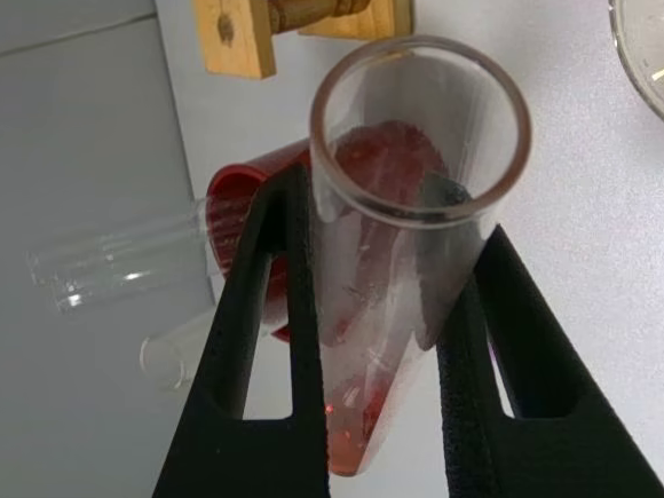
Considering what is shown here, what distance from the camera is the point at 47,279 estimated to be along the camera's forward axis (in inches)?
18.96

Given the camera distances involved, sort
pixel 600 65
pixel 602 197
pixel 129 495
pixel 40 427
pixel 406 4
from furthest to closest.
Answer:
pixel 129 495 > pixel 40 427 > pixel 406 4 > pixel 602 197 > pixel 600 65

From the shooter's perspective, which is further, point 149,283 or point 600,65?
point 149,283

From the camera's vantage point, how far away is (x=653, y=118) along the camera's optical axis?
0.260 m

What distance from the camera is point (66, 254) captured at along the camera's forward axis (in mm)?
485

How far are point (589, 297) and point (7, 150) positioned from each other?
33.6 cm

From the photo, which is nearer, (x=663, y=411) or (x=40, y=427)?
(x=663, y=411)

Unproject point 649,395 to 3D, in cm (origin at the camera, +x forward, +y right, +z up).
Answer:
(31.0, 13.0, -6.0)

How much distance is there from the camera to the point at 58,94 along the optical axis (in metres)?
0.447

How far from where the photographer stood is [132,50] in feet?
1.549

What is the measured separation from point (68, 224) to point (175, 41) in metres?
0.139

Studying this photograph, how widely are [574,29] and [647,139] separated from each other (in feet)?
0.156

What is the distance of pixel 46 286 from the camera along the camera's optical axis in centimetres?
48.2

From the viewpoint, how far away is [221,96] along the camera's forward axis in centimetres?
45.9

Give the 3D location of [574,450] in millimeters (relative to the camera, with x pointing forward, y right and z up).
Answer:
(78, 25, -21)

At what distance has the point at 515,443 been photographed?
0.079 metres

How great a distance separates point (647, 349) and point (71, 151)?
0.351 meters

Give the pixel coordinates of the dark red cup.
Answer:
(242, 195)
